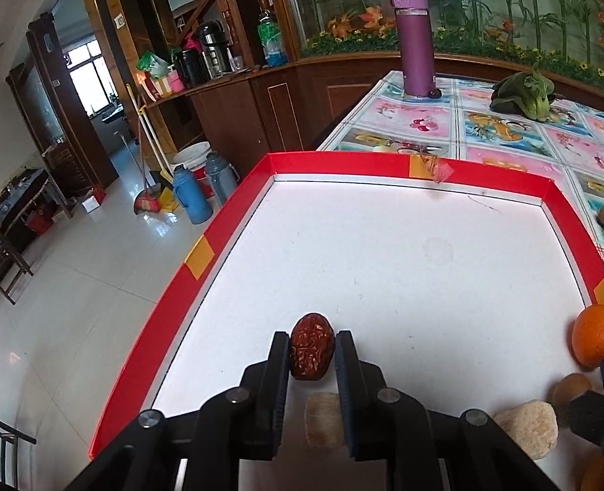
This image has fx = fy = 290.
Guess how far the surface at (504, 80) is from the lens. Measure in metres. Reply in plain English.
The surface at (504, 80) sits about 0.31 meters away.
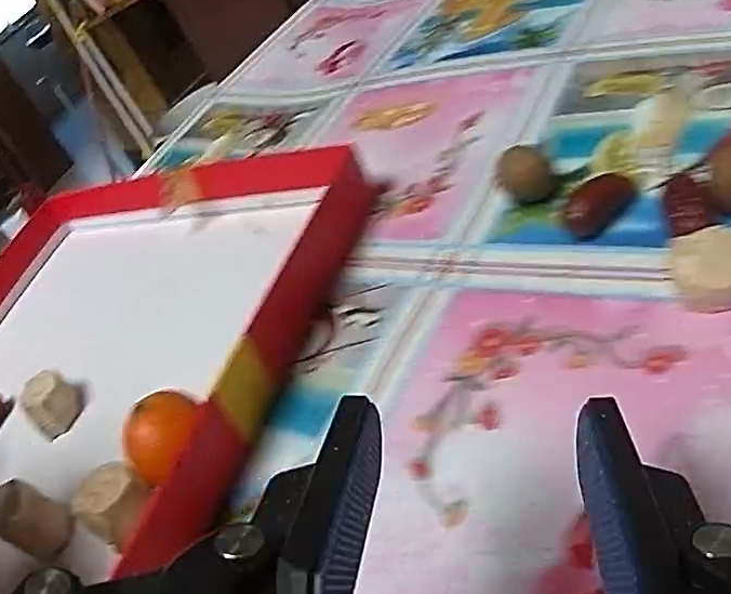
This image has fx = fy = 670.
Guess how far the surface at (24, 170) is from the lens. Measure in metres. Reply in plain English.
The surface at (24, 170) sits about 3.37 meters away.
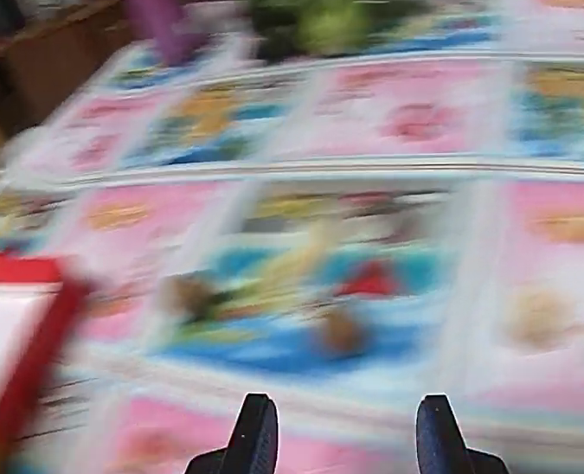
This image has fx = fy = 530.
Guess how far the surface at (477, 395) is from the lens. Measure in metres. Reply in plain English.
The surface at (477, 395) sits about 0.18 meters away.
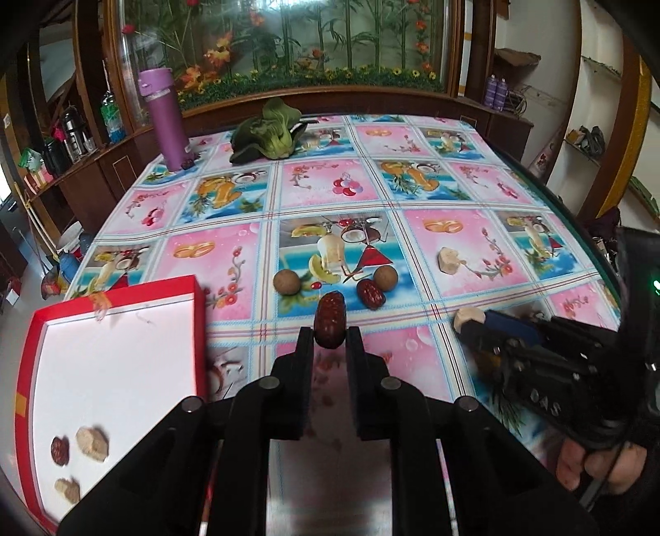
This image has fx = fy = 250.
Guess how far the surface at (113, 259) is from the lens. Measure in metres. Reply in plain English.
The surface at (113, 259) sits about 0.25 meters away.
